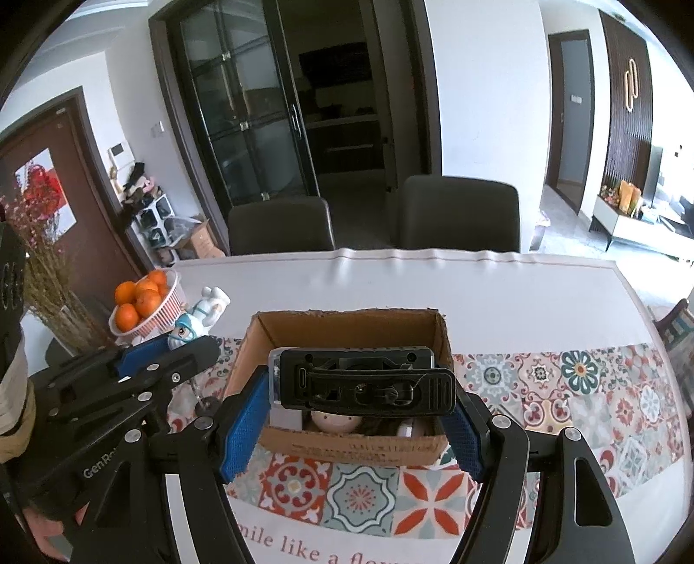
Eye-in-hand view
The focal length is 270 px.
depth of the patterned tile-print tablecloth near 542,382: 339 millimetres
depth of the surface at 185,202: 1594 millimetres
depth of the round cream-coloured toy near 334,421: 326 millimetres
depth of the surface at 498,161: 1093 millimetres
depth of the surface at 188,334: 138 millimetres
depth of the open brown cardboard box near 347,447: 226 millimetres
